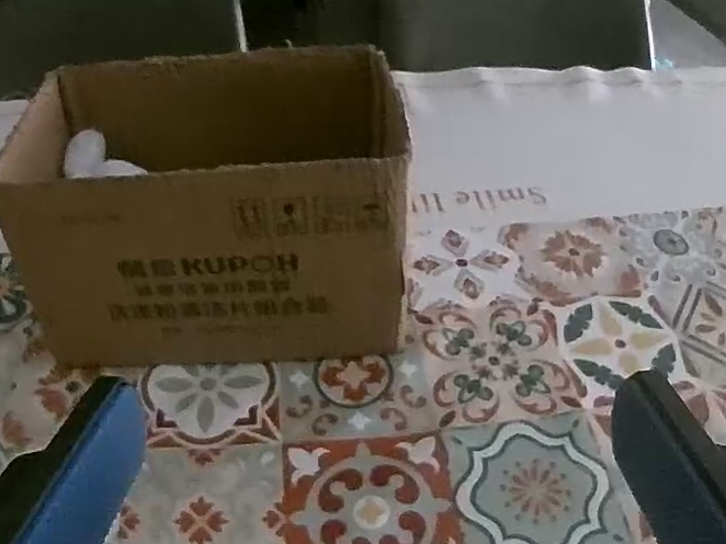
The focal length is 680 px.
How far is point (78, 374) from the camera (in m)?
0.408
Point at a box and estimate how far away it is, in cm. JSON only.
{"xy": [214, 256], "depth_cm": 36.3}
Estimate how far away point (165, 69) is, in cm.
44.7
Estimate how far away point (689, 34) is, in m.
2.943
